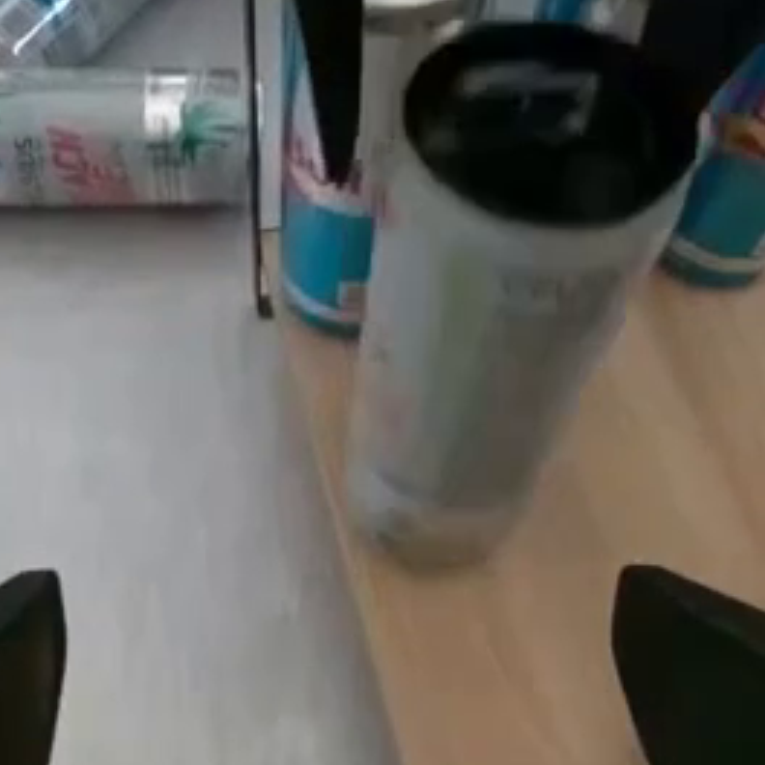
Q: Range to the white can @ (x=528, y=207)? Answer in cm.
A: 17cm
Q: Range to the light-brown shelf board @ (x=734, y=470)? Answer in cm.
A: 31cm
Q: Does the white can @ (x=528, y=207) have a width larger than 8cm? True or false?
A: false
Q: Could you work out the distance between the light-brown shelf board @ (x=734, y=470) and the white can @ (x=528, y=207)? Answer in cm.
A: 18cm
